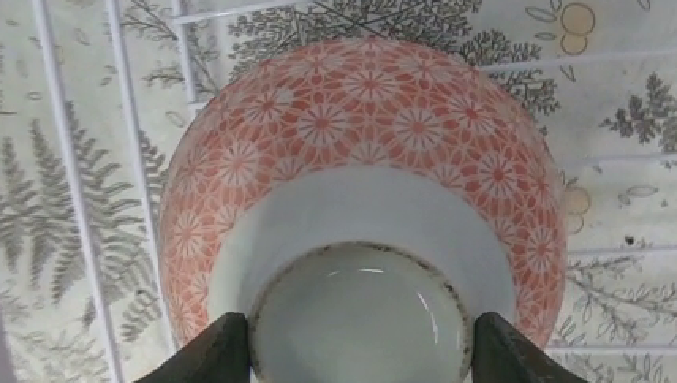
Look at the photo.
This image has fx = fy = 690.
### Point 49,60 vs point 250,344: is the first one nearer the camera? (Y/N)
N

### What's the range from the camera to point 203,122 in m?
0.167

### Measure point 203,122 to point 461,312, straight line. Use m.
0.076

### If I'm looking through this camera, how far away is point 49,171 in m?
0.299

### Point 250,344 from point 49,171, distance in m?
0.193

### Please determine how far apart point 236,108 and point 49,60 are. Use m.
0.160

